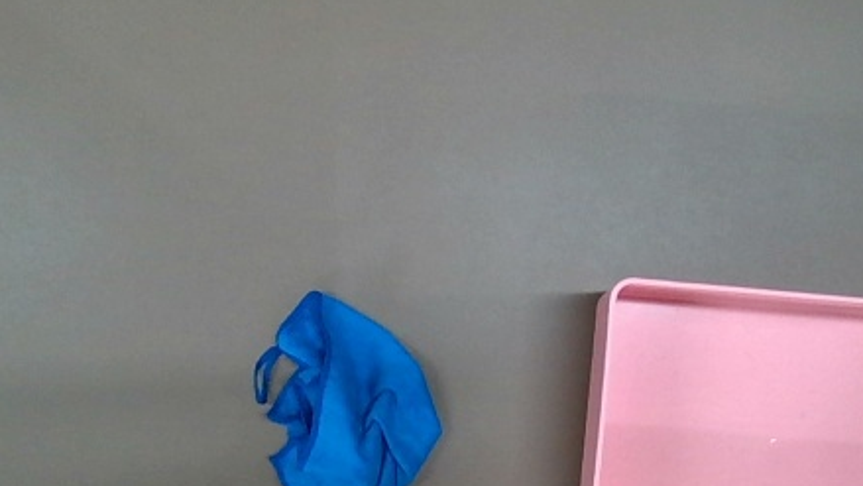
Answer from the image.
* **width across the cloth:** 15.2 centimeters.
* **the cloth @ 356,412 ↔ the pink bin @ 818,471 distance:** 37.1 centimeters.
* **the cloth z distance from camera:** 57.7 centimeters.
